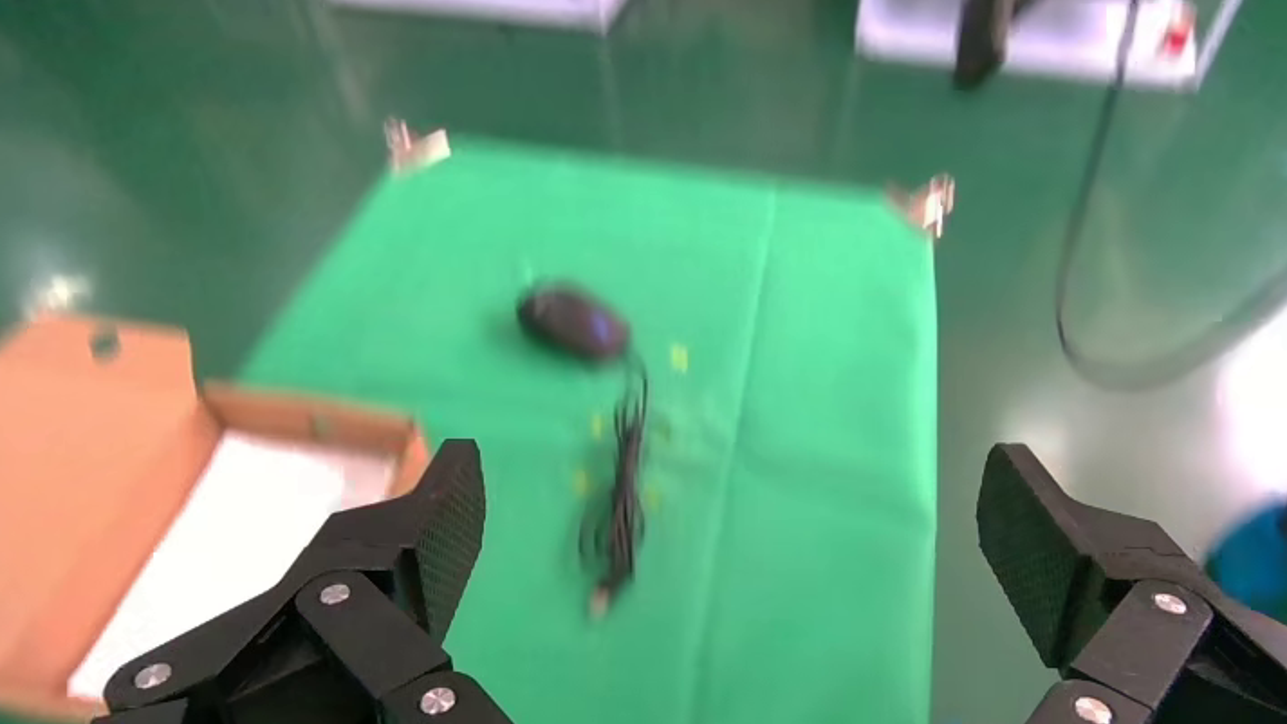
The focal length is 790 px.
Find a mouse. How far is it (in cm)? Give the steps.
Pixel: (573, 318)
Edges: (522, 296), (626, 348)
Size in the image = √((626 - 522)² + (348 - 296)²) = 116 px
Physical size ≈ 10.5 cm
Distance from the camera = focal length · physical size / size in the image = 790 · 10.5 / 116 = 71.5 cm
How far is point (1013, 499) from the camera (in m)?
0.146
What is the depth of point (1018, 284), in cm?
174.5
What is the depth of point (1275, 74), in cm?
231.2
